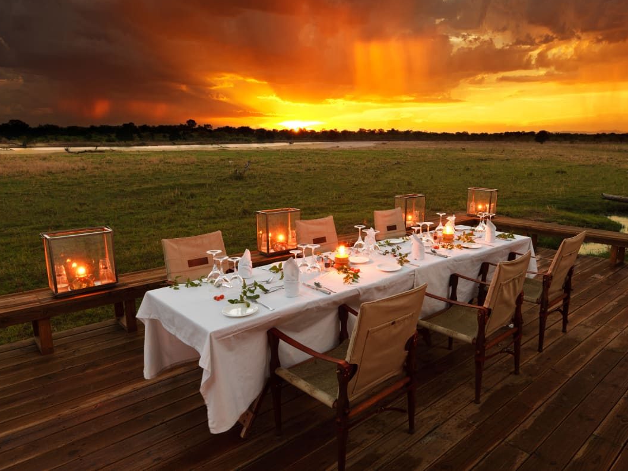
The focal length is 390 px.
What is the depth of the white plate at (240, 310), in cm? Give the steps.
Endpoints: (222, 310), (257, 310)
Actual size ≈ 23.1 cm
Apparent size = 257 − 222 = 35 px
Depth = focal length × actual size ÷ apparent size = 390 × 23.1 ÷ 35 = 257.4 cm
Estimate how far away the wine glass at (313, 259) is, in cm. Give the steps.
Endpoints: (310, 244), (311, 272)
Actual size ≈ 24.9 cm
Apparent size = √((311 − 310)² + (272 − 244)²) = 28 px
Depth = focal length × actual size ÷ apparent size = 390 × 24.9 ÷ 28 = 346.8 cm
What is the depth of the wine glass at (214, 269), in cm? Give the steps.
Endpoints: (214, 249), (212, 283)
Actual size ≈ 27.4 cm
Apparent size = √((214 − 212)² + (283 − 249)²) = 34 px
Depth = focal length × actual size ÷ apparent size = 390 × 27.4 ÷ 34 = 314.3 cm
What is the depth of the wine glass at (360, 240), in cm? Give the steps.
Endpoints: (358, 224), (358, 253)
Actual size ≈ 30.3 cm
Apparent size = 253 − 224 = 29 px
Depth = focal length × actual size ÷ apparent size = 390 × 30.3 ÷ 29 = 407.5 cm
